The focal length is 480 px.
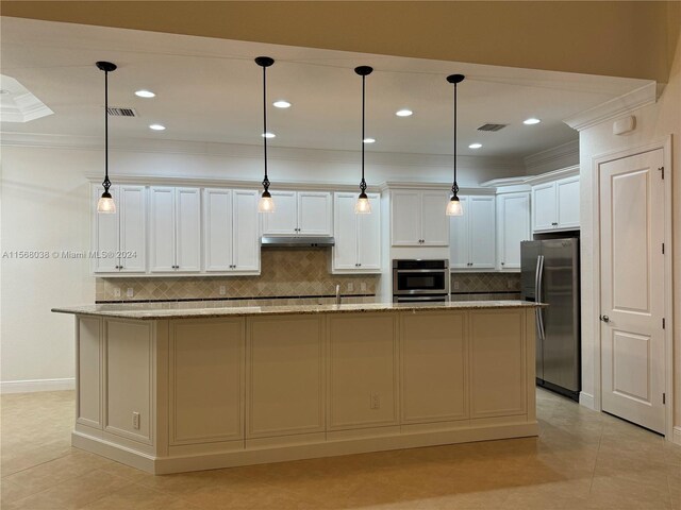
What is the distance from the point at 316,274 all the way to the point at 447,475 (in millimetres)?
3592

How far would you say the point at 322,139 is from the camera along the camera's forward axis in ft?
20.1

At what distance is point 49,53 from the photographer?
3.48m

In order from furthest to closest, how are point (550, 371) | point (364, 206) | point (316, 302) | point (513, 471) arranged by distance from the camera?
1. point (316, 302)
2. point (550, 371)
3. point (364, 206)
4. point (513, 471)

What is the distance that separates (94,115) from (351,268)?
11.3ft

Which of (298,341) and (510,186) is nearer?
(298,341)

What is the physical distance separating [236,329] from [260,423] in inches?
28.7

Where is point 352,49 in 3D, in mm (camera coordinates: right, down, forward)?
(87, -1463, 3445)

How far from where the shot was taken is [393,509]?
2.94 metres

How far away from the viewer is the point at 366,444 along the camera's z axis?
150 inches

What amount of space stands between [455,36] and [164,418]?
11.5 feet

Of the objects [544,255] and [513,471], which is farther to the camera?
[544,255]

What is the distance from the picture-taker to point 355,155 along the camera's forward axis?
6.73 meters

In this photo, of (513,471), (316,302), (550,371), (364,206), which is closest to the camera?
(513,471)

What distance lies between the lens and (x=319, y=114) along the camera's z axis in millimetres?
5047

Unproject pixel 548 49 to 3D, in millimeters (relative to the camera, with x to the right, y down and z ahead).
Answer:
(1628, -1611, 3795)

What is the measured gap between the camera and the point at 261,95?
445 centimetres

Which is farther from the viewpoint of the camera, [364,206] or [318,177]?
[318,177]

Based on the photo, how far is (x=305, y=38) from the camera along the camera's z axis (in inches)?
132

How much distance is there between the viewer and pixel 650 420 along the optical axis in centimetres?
420

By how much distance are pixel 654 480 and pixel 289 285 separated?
14.4ft

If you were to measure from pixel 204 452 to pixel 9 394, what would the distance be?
11.6 ft

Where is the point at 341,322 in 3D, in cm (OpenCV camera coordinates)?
(0, 53, 379)
